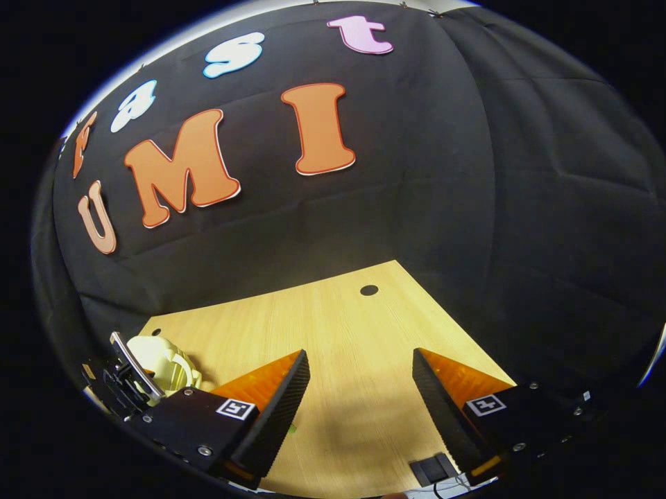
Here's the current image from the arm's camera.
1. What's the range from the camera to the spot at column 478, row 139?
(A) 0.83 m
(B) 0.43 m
B
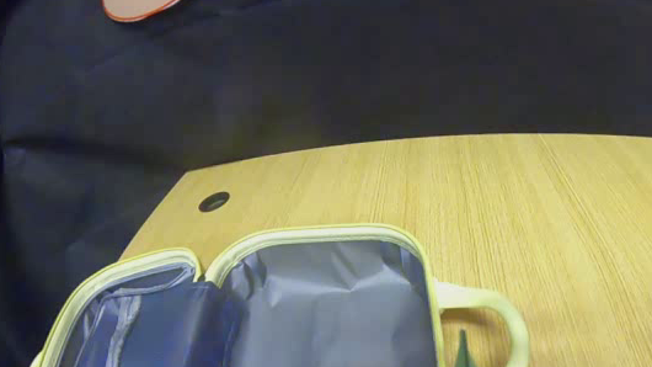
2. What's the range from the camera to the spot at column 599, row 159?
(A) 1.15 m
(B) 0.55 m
B
